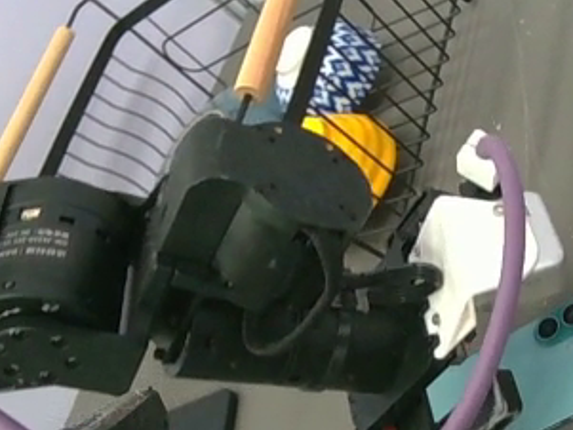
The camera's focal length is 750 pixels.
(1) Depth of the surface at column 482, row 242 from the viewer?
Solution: Approximately 303 mm.
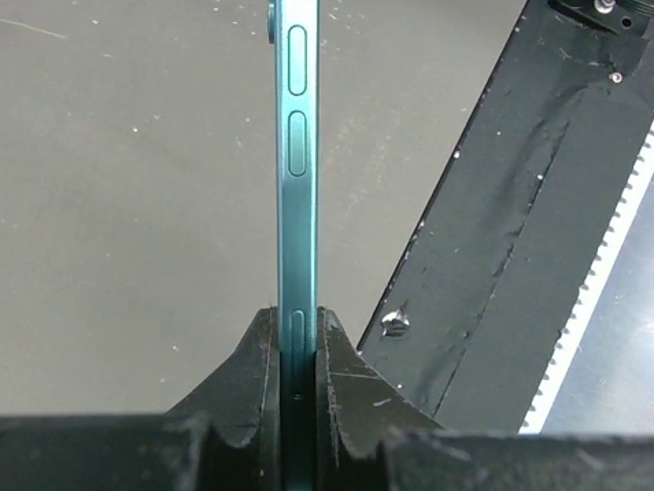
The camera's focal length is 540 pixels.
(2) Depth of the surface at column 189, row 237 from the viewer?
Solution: Approximately 338 mm.
